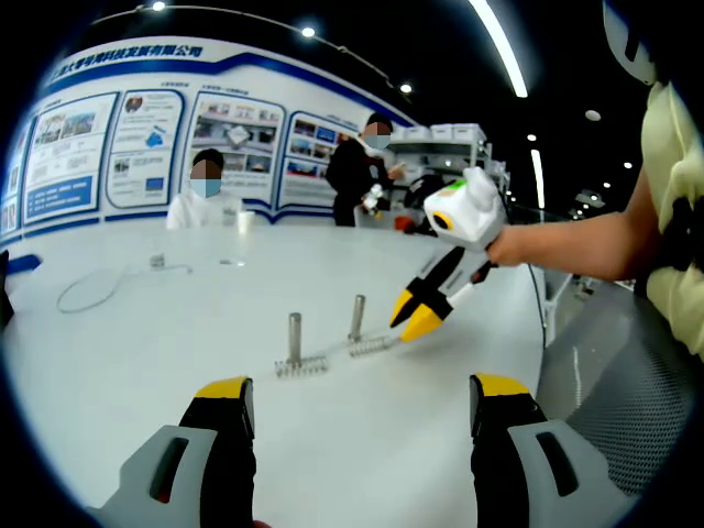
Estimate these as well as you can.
[request] Straight-line distance, the spot at pixel <514, 229> to the spot at pixel <241, 156> in centimeters? Digits only.
[reply] 226.3
[request] What is the depth value of the pins @ <294, 336> in centimeters? Digits only. (Use 'NOT_FOUND' if it's out of view.)
[reply] 20.5
[request] Work out whether the spot at pixel <222, 194> or the spot at pixel <182, 184> is the more distant one.
[reply] spot at pixel <182, 184>
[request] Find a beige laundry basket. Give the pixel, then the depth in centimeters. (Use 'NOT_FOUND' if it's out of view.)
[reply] NOT_FOUND
